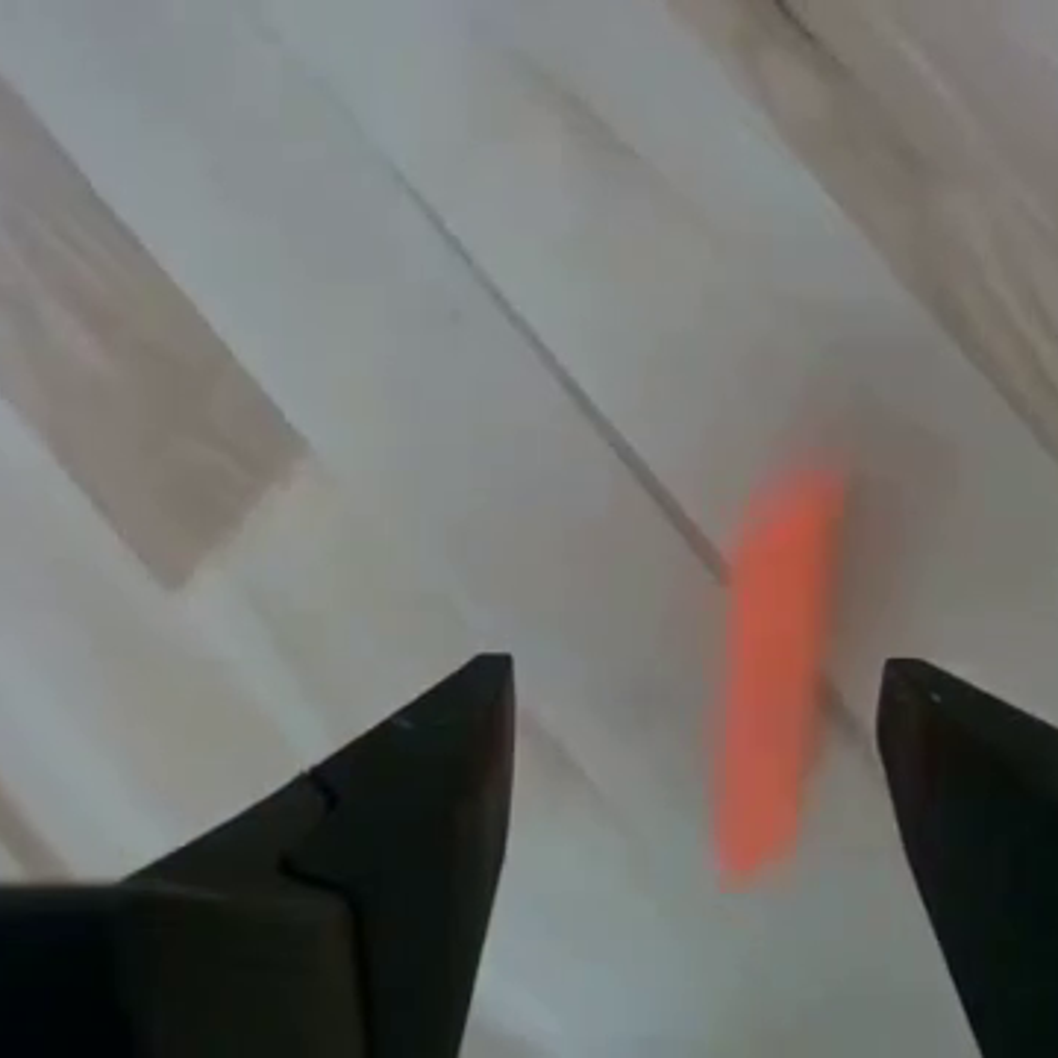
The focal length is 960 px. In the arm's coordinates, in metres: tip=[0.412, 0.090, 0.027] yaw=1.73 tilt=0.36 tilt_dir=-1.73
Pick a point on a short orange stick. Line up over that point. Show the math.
Short orange stick: at (777, 706)
Spot straight below the gripper: (761, 598)
Offset right in the image ≈ 0.003 m
Offset up in the image ≈ -0.017 m
Image right, in the arm's axes = (cos(yaw), sin(yaw)) = (cos(1.73), sin(1.73)) = (-0.159, 0.987)
Image up, in the arm's axes = (-sin(yaw), cos(yaw)) = (-0.987, -0.159)
Move = offset right × image right + offset up × image up = 0.003 × (-0.159, 0.987) + (-0.017) × (-0.987, -0.159) = (0.016, 0.006) m
New position = tip + move = (0.412, 0.090) + (0.016, 0.006) = (0.428, 0.096) m
Distance to move = √(0.016² + 0.006²) = 0.017 m
Already lined up (within 0.02 m)? 0.017 < 0.02, so yes
